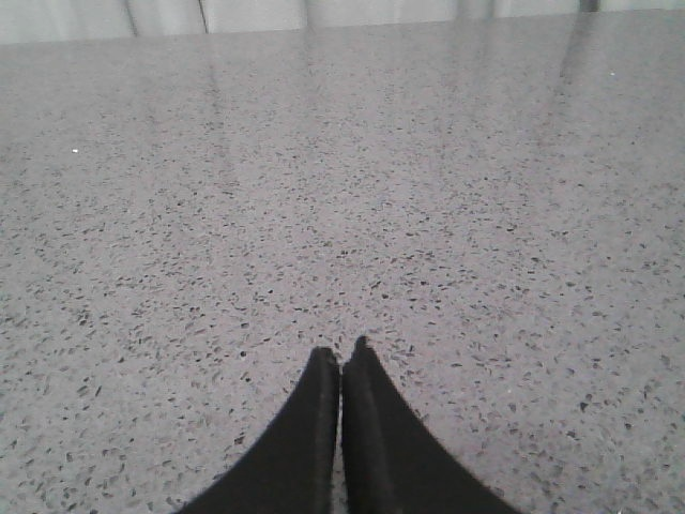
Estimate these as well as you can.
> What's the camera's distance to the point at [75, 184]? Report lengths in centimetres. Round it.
about 29 centimetres
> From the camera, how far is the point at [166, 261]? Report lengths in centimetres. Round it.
about 23 centimetres
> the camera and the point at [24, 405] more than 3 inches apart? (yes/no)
yes
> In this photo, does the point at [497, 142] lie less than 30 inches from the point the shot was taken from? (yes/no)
yes
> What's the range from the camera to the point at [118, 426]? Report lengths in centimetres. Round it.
about 16 centimetres
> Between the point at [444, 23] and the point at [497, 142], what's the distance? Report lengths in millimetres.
about 296 millimetres
